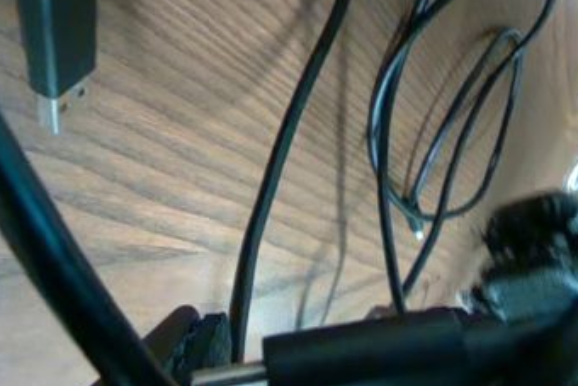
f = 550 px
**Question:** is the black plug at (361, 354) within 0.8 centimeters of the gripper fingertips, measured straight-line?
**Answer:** Nope.

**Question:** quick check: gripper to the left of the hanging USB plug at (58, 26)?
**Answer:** Nope.

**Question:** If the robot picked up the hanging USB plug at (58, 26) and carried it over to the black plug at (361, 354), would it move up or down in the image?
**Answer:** down

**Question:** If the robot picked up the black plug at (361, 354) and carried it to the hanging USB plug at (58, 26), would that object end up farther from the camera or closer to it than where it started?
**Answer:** farther

